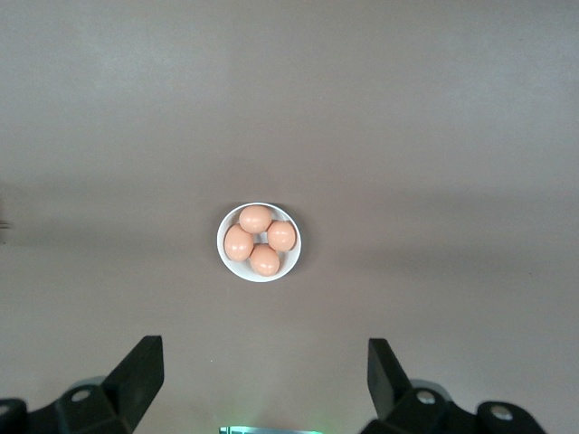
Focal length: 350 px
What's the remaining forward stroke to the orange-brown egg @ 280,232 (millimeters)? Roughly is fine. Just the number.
327
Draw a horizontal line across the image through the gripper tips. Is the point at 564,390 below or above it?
below
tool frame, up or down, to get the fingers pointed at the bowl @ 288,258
down
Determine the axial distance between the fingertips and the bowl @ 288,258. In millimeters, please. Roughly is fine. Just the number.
348
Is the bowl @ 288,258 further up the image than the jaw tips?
yes
